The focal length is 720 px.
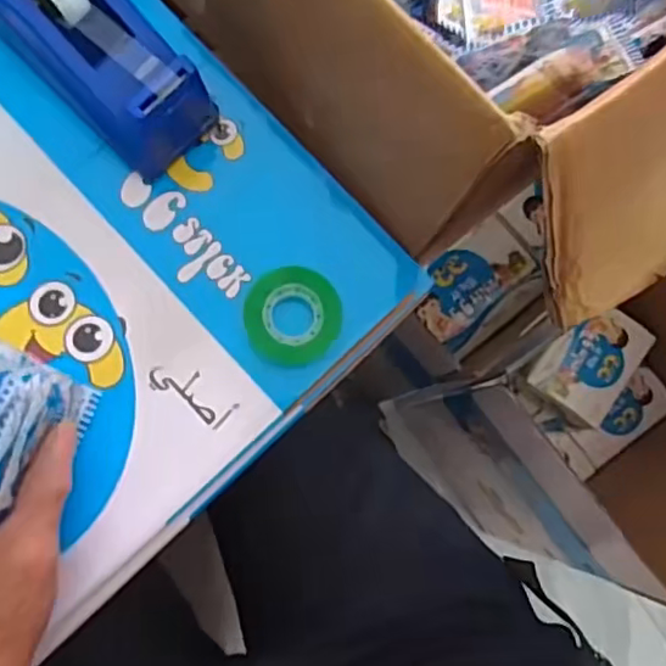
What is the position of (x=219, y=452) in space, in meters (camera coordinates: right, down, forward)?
(-0.065, 0.067, 0.410)

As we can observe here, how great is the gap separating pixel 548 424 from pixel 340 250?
0.627 metres

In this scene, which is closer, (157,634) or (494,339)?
(494,339)

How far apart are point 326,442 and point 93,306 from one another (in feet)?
0.639

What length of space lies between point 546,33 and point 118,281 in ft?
0.915

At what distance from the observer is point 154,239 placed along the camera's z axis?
42.2 cm

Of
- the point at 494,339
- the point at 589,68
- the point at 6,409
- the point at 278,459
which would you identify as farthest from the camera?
the point at 494,339

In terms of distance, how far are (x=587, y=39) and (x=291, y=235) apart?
19.0 cm

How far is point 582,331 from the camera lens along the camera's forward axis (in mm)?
923

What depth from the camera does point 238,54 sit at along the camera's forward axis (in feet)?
1.511

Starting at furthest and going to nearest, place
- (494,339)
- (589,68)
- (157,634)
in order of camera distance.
(157,634) > (494,339) > (589,68)

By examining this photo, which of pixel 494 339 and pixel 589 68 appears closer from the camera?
pixel 589 68

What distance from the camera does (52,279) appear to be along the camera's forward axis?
41.0 cm

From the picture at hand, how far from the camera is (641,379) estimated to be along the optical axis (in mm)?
1007

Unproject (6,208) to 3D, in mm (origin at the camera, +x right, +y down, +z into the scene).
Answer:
(-193, -74, 416)

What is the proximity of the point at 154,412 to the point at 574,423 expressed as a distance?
669mm

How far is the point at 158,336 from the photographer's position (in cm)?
41.5

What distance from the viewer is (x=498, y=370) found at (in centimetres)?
58.3

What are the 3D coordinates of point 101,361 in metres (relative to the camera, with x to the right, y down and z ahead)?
(-0.133, 0.016, 0.409)

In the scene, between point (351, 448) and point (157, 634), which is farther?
point (157, 634)

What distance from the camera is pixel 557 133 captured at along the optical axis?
1.046 feet

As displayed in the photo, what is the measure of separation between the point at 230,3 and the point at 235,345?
0.679 feet

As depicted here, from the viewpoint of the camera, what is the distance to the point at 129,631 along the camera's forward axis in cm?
77.2
